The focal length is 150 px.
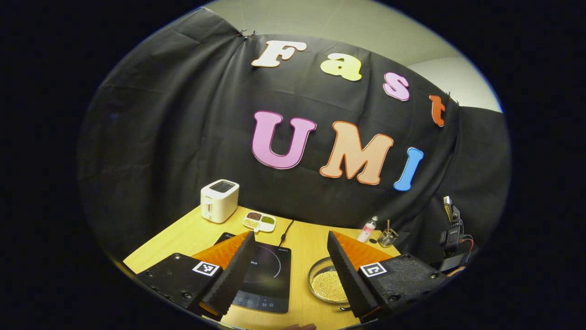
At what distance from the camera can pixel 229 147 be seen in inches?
28.90

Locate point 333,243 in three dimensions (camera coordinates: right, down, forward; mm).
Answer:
(39, 85, 119)

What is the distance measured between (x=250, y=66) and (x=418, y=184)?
1.297m

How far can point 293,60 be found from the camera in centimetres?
62.3

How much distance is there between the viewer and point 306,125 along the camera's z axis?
2.208 feet

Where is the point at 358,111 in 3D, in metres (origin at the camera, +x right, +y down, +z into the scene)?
(0.326, -0.306, 0.639)

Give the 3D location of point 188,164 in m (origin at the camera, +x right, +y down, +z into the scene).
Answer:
(-0.609, -0.006, 0.706)

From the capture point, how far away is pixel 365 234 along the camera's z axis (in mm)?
592

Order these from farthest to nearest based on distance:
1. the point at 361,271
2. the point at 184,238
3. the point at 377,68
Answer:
the point at 377,68, the point at 184,238, the point at 361,271

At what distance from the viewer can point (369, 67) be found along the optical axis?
1.912 feet

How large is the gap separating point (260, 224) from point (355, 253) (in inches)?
24.69

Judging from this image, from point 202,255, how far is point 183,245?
48.6cm

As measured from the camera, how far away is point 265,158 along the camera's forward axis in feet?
2.383

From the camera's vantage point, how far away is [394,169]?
0.669 metres

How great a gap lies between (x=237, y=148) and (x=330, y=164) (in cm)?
48.1

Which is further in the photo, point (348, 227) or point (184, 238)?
point (348, 227)

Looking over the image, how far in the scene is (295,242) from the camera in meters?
0.564

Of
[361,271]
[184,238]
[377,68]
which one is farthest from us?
[377,68]

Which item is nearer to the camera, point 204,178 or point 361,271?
point 361,271

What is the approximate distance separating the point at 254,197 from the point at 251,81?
0.723 meters

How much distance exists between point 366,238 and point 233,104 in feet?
3.437

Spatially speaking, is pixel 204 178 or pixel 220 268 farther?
pixel 204 178

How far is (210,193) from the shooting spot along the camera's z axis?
1.751 ft
